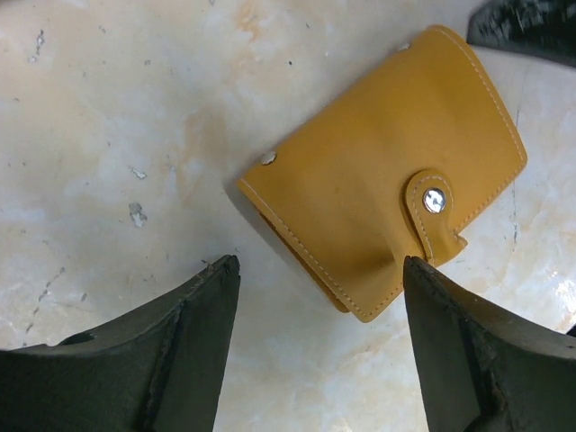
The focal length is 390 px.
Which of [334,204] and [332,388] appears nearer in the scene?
[334,204]

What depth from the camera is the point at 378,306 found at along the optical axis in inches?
6.02

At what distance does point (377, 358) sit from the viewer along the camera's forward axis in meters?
0.173

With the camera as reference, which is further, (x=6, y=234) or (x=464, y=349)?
(x=6, y=234)

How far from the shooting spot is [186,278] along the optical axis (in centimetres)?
15.3

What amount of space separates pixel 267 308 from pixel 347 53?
11.0cm

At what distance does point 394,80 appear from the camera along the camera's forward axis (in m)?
0.148

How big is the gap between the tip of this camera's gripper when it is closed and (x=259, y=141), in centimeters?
5.4

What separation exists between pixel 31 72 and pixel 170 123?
47mm

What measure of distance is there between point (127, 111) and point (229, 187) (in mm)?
45

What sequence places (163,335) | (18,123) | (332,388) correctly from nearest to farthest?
(163,335), (18,123), (332,388)

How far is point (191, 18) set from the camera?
146 millimetres

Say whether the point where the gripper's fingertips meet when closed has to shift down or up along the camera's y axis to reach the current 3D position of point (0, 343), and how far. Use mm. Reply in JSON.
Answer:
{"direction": "down", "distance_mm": 25}

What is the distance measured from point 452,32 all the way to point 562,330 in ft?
0.537

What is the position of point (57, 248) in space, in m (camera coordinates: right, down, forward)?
(-0.081, 0.012, 0.143)

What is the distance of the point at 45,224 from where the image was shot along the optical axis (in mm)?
142

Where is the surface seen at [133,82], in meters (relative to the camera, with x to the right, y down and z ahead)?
(-0.055, -0.048, 0.144)

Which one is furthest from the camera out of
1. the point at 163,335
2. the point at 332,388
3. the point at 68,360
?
the point at 332,388

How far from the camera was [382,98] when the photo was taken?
14.7 centimetres

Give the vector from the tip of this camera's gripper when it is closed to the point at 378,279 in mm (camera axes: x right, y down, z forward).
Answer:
(24, 6, 3)

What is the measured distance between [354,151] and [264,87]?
0.044m

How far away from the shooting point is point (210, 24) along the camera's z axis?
0.484 ft

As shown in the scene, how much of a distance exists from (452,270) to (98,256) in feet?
0.493

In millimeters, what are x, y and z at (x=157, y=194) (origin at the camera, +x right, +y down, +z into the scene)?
(-48, -8, 149)

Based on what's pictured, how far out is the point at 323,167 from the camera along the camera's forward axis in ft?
0.472

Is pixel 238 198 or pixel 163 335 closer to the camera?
pixel 163 335

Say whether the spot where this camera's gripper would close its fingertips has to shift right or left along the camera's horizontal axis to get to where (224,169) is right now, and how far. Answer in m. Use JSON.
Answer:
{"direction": "left", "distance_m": 0.037}
